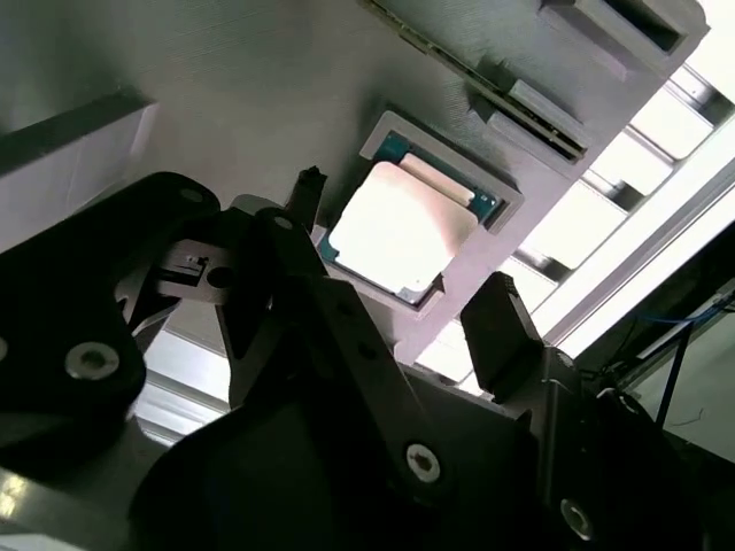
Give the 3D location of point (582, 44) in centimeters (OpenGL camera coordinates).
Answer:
(6.7, 7.1, -13.9)

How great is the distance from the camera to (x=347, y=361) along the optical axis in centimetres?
7.7

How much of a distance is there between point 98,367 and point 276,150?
0.378 ft

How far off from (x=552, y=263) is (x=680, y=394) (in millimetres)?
1215

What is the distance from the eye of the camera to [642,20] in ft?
0.396

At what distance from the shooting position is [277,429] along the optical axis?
67 mm

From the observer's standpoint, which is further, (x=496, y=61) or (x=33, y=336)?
(x=496, y=61)

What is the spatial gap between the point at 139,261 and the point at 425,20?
11.1 centimetres

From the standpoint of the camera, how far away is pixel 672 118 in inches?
6.19

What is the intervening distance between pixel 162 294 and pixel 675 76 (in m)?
0.172

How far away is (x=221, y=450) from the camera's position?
0.060 m

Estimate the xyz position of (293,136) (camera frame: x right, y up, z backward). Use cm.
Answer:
(-2.6, 4.8, -15.9)

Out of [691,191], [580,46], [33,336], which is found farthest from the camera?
[691,191]

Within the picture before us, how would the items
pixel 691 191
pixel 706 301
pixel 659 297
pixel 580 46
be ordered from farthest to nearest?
1. pixel 659 297
2. pixel 706 301
3. pixel 691 191
4. pixel 580 46

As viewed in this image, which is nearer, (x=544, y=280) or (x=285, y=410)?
(x=285, y=410)

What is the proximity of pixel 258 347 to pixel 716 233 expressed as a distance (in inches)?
7.24

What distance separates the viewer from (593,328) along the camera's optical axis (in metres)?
0.207

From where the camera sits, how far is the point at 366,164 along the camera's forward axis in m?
0.161

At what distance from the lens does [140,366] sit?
2.54 inches

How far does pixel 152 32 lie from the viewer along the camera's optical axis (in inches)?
5.65

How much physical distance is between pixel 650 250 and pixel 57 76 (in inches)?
9.08

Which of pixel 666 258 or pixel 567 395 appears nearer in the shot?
pixel 567 395

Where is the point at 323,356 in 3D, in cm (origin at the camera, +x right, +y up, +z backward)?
(-0.8, -1.5, -8.2)
